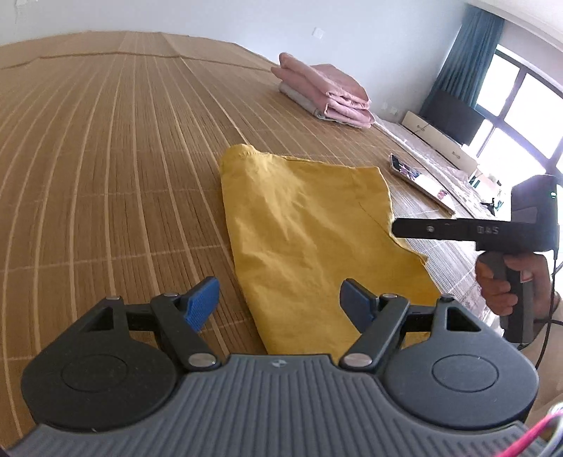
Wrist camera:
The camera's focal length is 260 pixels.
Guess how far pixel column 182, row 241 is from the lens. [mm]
Close to 178 millimetres.
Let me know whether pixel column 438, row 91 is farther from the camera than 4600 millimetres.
No.
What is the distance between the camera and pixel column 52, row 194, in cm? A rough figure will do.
Looks like 16 centimetres.
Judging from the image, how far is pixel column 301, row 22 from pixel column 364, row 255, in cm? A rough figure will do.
It's about 199 centimetres.
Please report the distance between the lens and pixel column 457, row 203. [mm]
About 514 millimetres from the camera.
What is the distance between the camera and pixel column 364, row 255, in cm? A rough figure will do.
Looks like 24 centimetres.
